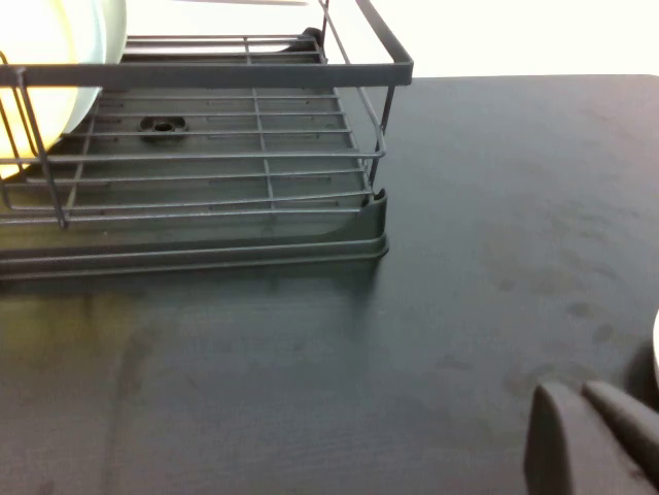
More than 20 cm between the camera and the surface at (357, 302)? yep
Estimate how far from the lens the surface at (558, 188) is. The depth is 52.3 cm.
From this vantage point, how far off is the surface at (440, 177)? It's 51.9 cm away.
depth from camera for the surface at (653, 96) I'd say 68.5 cm.
